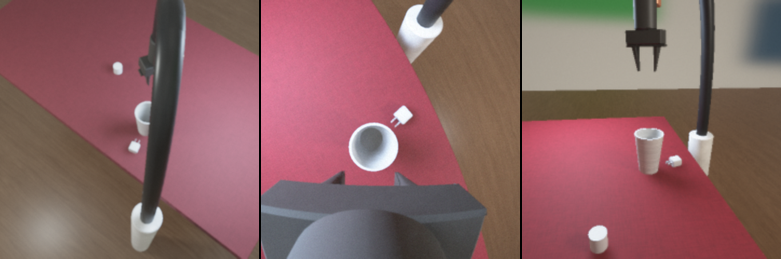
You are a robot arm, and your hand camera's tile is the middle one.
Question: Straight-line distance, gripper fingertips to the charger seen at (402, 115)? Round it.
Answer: 27cm

